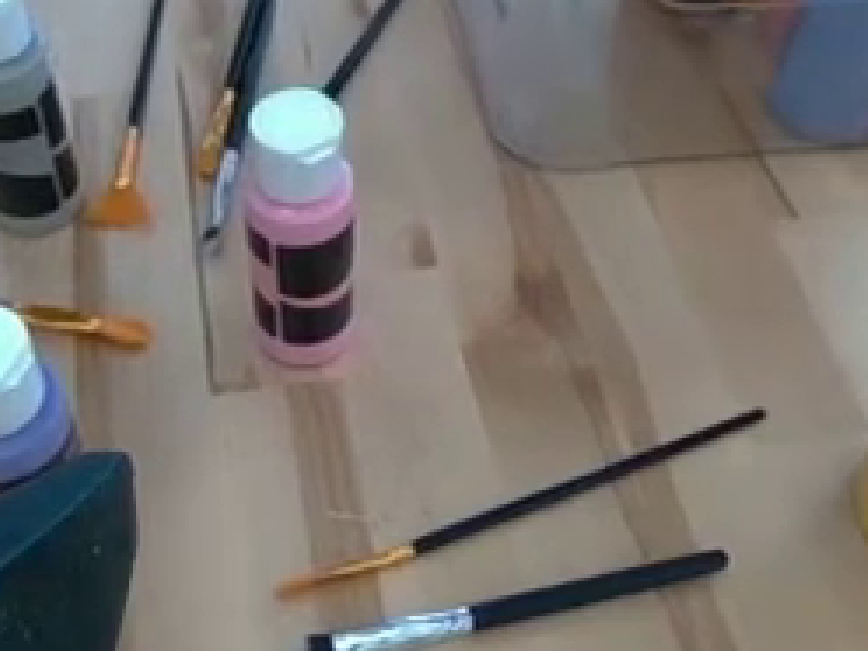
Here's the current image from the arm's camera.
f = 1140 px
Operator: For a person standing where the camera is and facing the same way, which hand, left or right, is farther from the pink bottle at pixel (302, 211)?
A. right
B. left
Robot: A
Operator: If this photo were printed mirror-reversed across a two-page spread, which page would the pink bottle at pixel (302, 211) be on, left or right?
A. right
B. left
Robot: A
